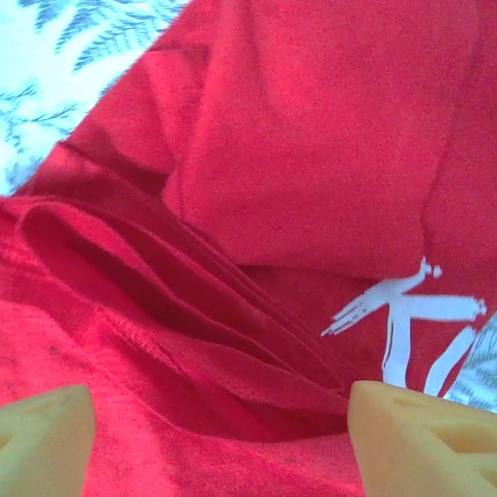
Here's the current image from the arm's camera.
gripper centering move for the red t-shirt at (295, 209) (cm; positive means left and down) = [-3.1, -1.6]
forward reach from fingertips to the red t-shirt at (295, 209) (cm) = 8.6
